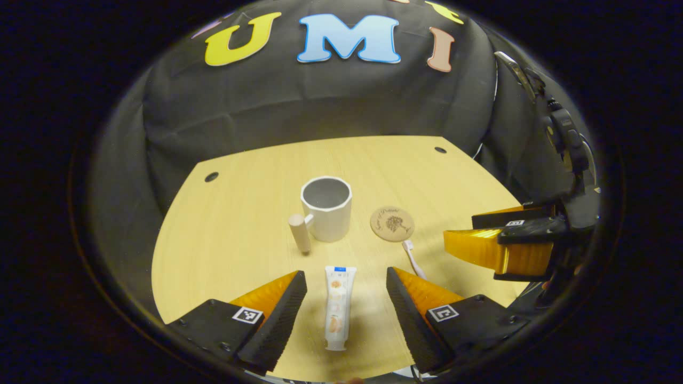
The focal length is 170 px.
From where the picture was taken, pixel x=434, y=111 is about 507 mm away.
distance from pixel x=307, y=89 to pixel x=303, y=129 is roughly 152 mm
Measured point to point, pixel x=282, y=84 and pixel x=434, y=111 are 547 mm apart.
Comparing pixel x=317, y=72 with pixel x=303, y=129, the object at greater depth is pixel x=303, y=129.
The distance from the camera to pixel x=276, y=110 comes out to 453 mm.
